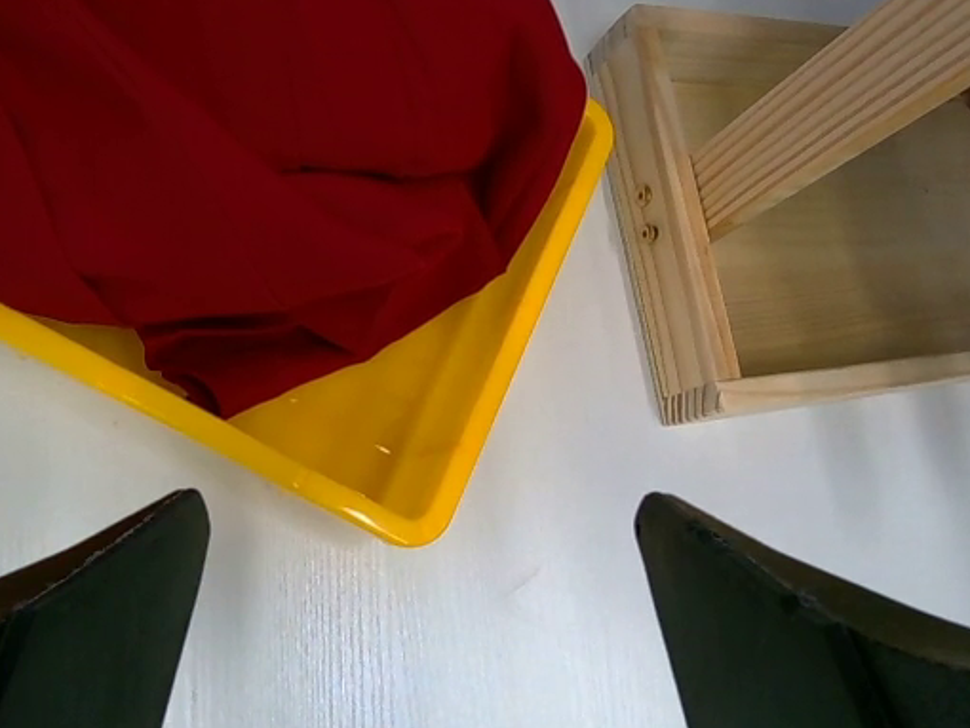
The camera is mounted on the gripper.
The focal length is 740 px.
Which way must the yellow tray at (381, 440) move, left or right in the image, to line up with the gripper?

right

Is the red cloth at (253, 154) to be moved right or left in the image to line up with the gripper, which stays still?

right

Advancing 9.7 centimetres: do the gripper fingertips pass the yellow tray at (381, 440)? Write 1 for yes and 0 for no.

0

